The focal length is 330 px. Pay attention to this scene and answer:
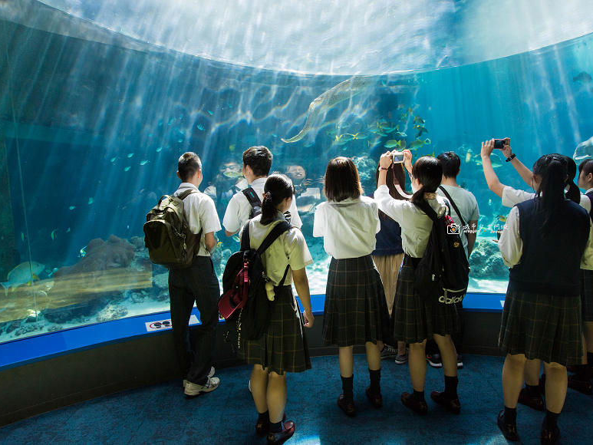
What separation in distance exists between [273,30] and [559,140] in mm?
16369

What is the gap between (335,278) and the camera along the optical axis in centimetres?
241

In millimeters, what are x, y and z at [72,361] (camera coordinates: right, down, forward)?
(-1864, 1161, 2778)

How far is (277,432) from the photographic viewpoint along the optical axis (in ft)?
7.14

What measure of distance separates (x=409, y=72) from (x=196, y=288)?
9.88 meters

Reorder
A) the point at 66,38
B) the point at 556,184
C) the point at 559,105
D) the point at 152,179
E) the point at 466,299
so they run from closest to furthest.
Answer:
the point at 556,184
the point at 466,299
the point at 66,38
the point at 152,179
the point at 559,105

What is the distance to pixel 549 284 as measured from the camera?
1.84m

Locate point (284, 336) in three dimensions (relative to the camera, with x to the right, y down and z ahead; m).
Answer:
(-0.07, 0.71, 2.03)

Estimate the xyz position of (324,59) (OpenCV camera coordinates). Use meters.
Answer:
(0.69, -4.03, 8.07)

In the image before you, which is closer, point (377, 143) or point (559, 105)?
point (377, 143)

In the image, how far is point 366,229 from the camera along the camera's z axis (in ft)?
7.72

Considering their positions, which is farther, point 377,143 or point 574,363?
point 377,143

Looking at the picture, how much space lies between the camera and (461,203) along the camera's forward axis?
2.74 metres

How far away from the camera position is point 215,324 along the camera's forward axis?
9.35 ft

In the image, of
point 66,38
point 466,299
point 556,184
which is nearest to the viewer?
point 556,184

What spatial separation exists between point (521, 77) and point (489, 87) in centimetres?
301

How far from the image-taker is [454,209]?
8.36 feet

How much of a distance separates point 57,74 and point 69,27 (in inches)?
34.2

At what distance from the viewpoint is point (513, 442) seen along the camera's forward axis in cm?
209

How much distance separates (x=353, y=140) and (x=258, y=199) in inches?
288

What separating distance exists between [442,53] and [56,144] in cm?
923

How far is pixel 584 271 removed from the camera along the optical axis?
2.55 meters
